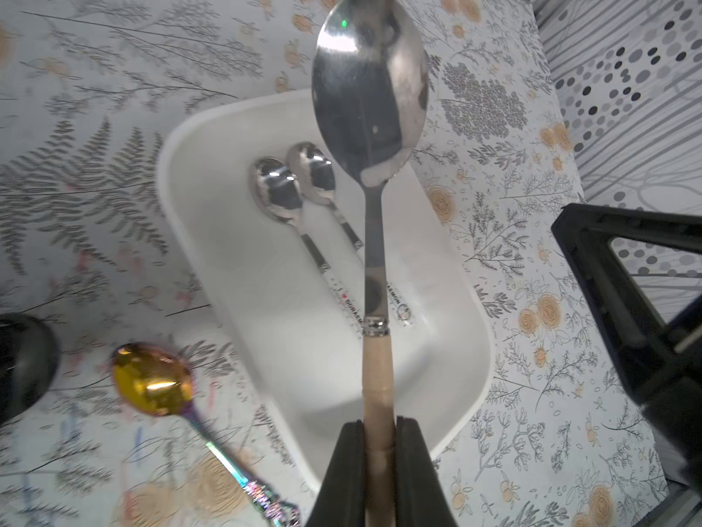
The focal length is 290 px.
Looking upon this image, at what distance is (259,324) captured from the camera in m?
0.227

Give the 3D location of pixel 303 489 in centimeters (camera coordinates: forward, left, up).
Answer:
(21.7, 3.3, -15.3)

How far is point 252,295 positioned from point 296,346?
5.0cm

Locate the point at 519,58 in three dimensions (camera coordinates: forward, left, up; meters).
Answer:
(0.425, -0.254, 0.288)

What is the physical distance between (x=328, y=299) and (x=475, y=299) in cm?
11.7

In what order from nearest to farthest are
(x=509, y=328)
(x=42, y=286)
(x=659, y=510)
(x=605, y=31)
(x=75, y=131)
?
(x=42, y=286), (x=75, y=131), (x=509, y=328), (x=659, y=510), (x=605, y=31)

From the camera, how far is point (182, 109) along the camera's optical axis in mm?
245

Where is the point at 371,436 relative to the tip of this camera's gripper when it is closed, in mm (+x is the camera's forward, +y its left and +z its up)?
(-16, 3, 8)

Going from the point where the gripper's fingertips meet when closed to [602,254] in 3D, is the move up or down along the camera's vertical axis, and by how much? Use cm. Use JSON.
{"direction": "up", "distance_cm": 5.5}

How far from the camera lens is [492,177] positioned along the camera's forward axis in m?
0.350

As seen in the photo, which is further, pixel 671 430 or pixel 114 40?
pixel 114 40

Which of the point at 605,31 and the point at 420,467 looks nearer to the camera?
the point at 420,467

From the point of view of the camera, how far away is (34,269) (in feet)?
0.644

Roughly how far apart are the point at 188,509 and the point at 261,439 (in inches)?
2.05

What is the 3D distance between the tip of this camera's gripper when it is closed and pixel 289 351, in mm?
146

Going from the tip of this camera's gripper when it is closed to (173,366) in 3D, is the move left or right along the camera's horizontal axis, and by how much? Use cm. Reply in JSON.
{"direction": "left", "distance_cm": 11.8}

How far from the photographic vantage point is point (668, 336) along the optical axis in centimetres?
9.2

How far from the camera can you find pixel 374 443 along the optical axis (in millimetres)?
77

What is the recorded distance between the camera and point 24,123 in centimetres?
21.1

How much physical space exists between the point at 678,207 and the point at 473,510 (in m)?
0.447

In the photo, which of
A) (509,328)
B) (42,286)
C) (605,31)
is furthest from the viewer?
(605,31)

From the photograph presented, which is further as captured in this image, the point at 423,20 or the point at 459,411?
the point at 423,20

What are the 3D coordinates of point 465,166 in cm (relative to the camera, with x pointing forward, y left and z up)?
(33.9, -13.6, 10.6)

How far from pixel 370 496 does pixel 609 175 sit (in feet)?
1.887

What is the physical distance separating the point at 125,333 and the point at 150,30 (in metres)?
0.220

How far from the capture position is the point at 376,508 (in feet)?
0.195

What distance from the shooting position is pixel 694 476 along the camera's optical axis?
73 mm
